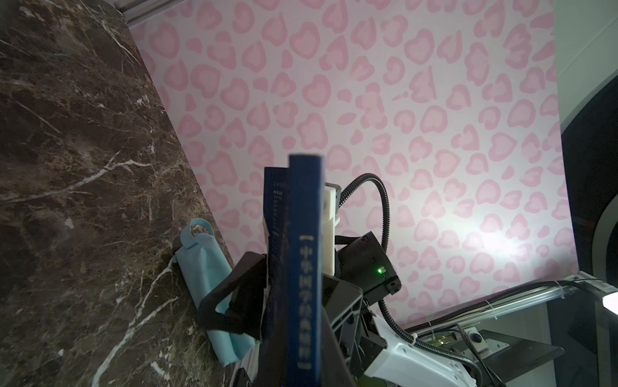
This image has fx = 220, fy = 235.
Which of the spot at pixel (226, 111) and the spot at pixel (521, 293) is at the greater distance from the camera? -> The spot at pixel (521, 293) is the farther one.
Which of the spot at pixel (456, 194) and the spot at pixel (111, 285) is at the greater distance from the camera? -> The spot at pixel (456, 194) is the farther one.
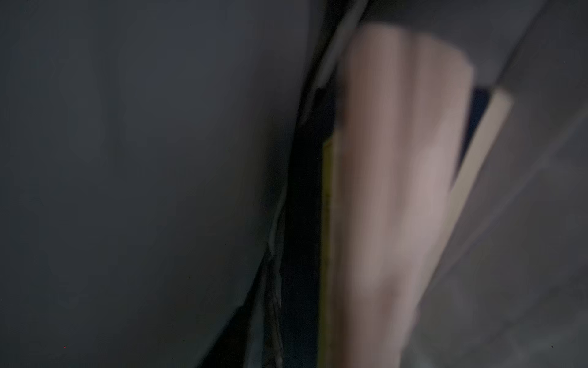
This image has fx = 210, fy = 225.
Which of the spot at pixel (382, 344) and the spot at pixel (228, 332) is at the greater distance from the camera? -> The spot at pixel (228, 332) is the farther one.
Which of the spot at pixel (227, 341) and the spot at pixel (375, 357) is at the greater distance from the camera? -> The spot at pixel (227, 341) is the farther one.
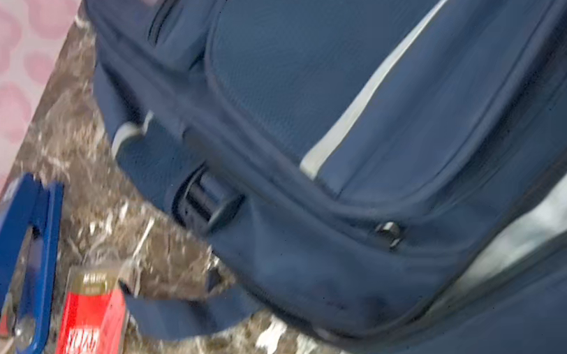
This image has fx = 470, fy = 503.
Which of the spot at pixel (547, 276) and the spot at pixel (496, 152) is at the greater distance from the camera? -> The spot at pixel (496, 152) is the farther one.
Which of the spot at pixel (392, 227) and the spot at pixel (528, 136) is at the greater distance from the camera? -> The spot at pixel (392, 227) is the farther one.
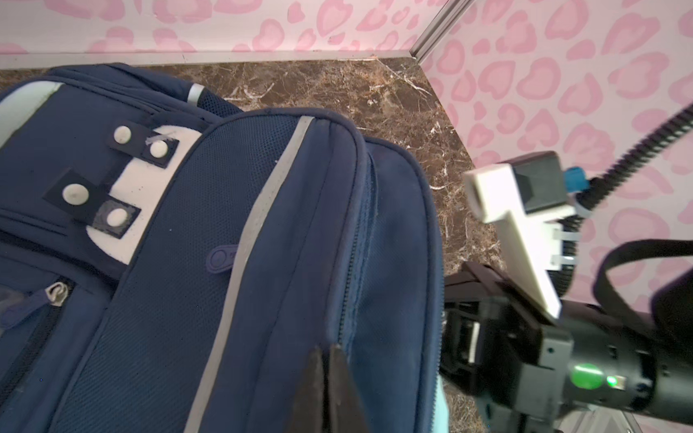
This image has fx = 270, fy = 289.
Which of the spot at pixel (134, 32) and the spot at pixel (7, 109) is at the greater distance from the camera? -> The spot at pixel (134, 32) is the farther one.
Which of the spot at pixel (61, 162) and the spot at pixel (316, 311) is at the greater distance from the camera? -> The spot at pixel (61, 162) is the farther one.
